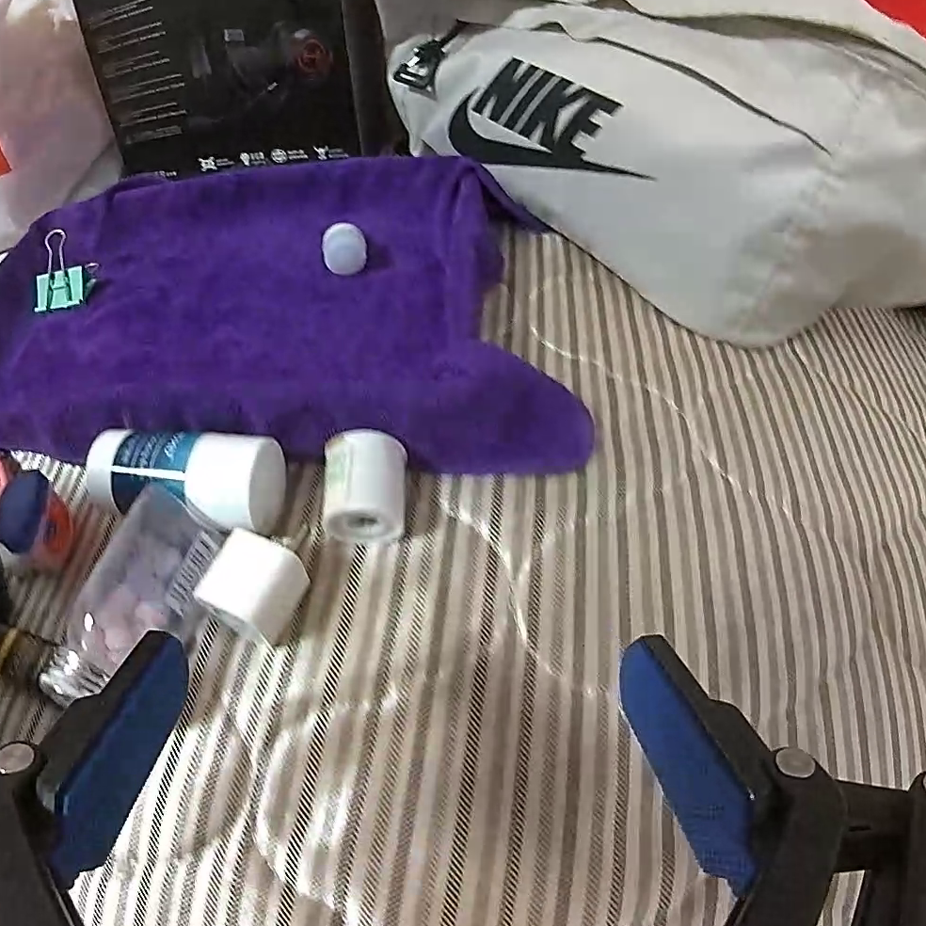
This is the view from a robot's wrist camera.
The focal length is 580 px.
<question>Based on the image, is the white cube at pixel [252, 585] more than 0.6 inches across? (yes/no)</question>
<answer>yes</answer>
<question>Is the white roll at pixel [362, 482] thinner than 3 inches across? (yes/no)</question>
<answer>yes</answer>
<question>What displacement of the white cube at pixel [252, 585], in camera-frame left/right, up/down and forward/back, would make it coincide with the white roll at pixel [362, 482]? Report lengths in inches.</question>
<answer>right 1.3; up 1.3; forward 0.6</answer>
